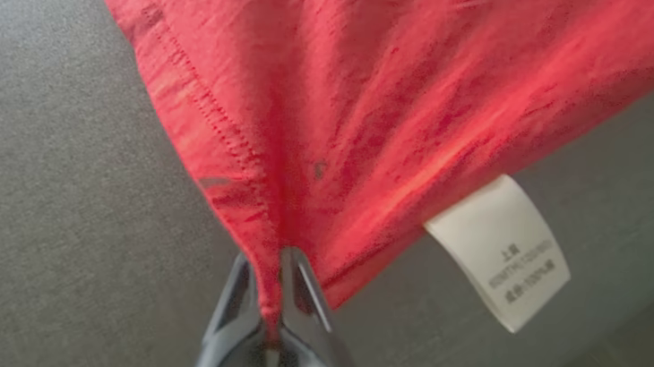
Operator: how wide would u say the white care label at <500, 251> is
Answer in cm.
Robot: 3.1cm
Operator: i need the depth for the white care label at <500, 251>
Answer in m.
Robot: 0.102m
